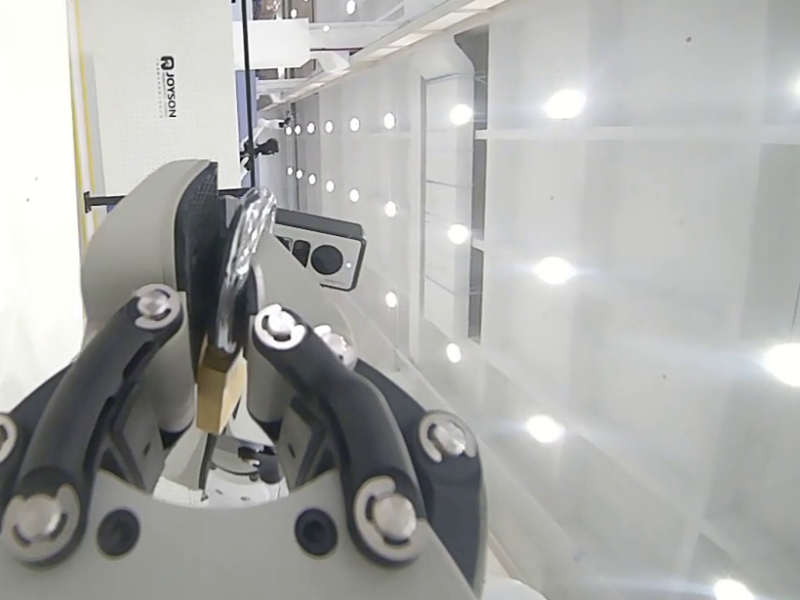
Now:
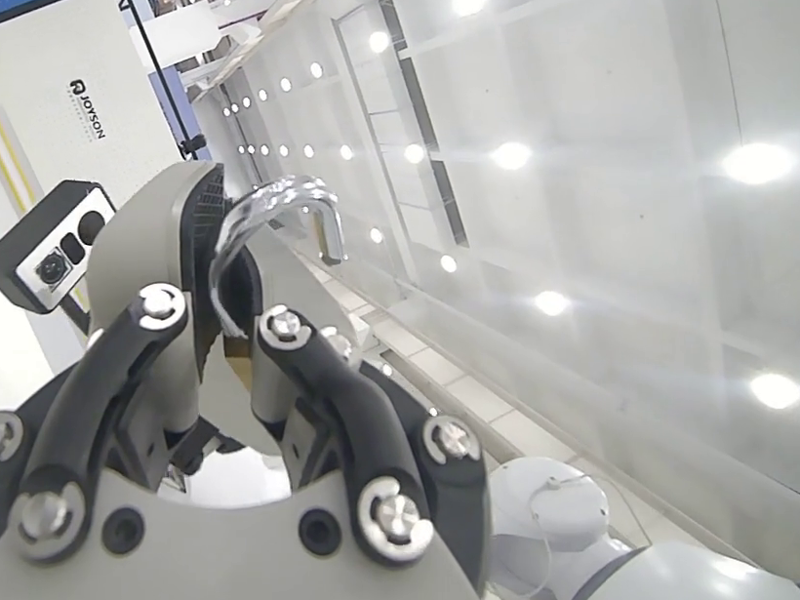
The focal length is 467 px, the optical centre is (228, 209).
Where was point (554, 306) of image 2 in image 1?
[545, 433]
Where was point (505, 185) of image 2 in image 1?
[537, 297]
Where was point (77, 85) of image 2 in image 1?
[167, 61]
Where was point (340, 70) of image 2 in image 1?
[412, 129]
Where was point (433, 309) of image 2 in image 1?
[423, 391]
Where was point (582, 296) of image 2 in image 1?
[577, 433]
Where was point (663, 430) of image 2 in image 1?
[609, 594]
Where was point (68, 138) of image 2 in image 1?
[142, 108]
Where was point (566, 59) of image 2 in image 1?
[642, 194]
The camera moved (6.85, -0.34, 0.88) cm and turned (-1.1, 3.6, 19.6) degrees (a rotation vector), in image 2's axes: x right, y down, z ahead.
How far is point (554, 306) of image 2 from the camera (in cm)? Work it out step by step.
Same point in image 1: (545, 433)
Lens distortion: too large to triangulate
Estimated depth ≈ 854.1 cm
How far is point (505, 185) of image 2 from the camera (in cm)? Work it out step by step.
Same point in image 1: (537, 297)
Lens distortion: small
Corrected for the turn = (537, 297) rotated by (1.1, -3.6, -19.6) degrees = (506, 185)
Disparity in x = 506 − 505 = 1 px, too small to triangulate
Estimated depth ≈ 846.2 cm
